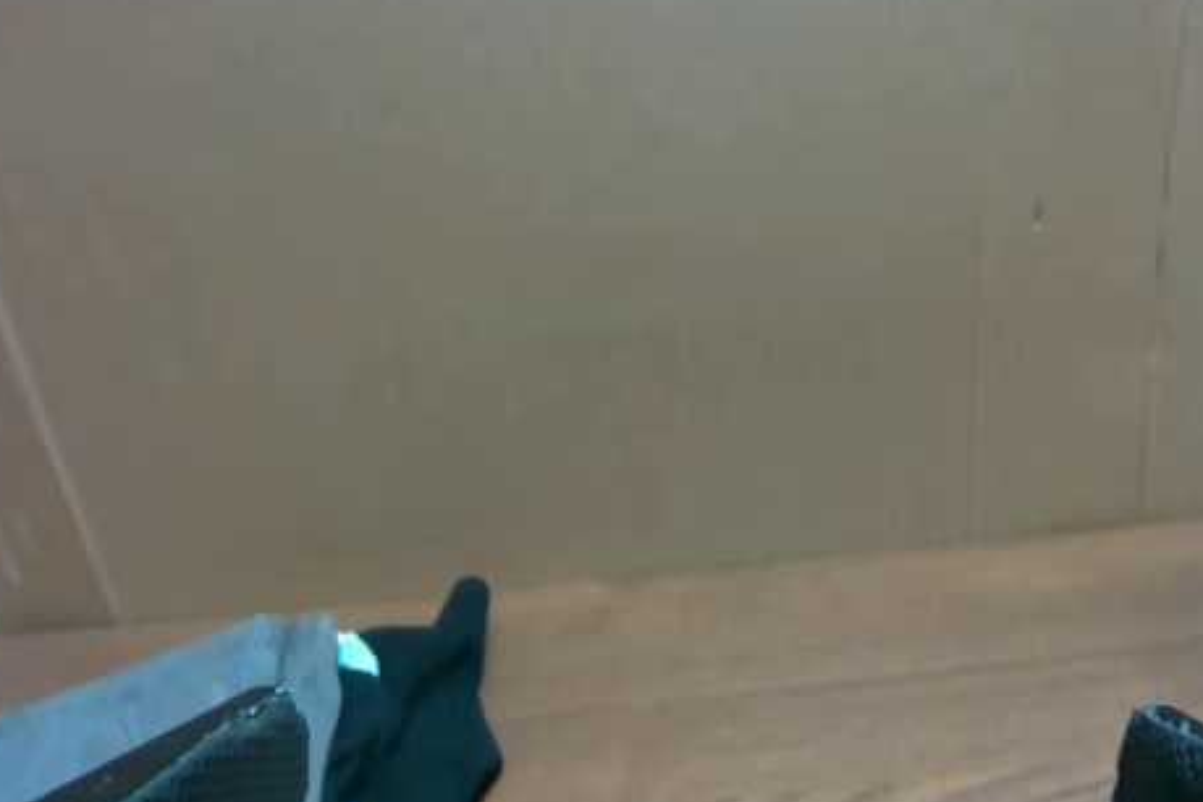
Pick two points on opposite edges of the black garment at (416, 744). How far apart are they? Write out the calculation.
Physical span ≈ 8.5 cm
Edge pixels: (337, 732), (498, 758)
Span in pixels = √((498 − 337)² + (758 − 732)²) = 163 px
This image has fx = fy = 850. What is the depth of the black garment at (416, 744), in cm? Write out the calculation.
Distance = focal length × physical span / span in pixels = 850 × 8.5 / 163 = 44.3 cm
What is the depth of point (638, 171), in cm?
56.9
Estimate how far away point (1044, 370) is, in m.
0.644
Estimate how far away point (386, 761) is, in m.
0.421
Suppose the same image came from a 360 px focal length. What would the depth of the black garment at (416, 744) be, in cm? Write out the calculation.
Distance = focal length × physical span / span in pixels = 360 × 8.5 / 163 = 18.8 cm
